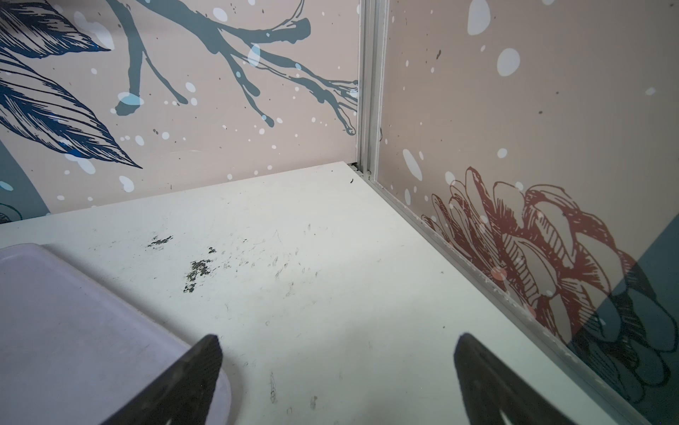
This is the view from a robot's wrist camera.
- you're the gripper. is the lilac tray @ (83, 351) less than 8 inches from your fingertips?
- Nope
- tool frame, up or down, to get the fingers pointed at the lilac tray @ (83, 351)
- Down
